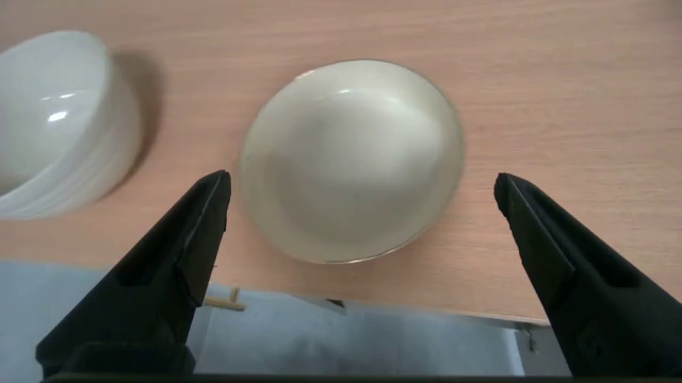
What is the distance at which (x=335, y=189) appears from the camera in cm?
24.7

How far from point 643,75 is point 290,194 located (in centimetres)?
25.5

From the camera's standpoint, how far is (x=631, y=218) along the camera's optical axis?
19.7 cm

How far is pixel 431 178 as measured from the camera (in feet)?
0.769

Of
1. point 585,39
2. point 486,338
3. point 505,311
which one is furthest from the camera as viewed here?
point 486,338

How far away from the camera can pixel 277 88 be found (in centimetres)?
30.4

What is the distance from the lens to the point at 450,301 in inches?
7.83

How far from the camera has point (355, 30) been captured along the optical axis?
1.031ft

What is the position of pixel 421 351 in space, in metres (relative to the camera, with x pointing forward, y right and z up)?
(0.866, 0.206, -0.403)

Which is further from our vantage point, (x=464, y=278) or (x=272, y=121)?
(x=272, y=121)

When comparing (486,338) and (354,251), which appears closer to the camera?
(354,251)

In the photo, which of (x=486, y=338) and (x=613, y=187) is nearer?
(x=613, y=187)

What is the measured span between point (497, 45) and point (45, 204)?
1.143ft

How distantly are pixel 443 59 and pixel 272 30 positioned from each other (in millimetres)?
171

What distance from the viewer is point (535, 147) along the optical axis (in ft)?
0.748

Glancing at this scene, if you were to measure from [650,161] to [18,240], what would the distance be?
1.551 ft

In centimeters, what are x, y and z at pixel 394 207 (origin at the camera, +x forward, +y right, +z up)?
(23.0, 3.7, -1.1)

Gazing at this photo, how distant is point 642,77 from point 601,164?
76mm

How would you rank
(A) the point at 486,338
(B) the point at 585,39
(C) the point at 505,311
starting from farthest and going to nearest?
(A) the point at 486,338 > (B) the point at 585,39 > (C) the point at 505,311

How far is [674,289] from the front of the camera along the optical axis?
178 mm

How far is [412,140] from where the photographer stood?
0.248 metres

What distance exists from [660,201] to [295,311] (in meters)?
0.902

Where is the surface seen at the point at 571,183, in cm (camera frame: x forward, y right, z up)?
(21.2, 14.3, 0.4)
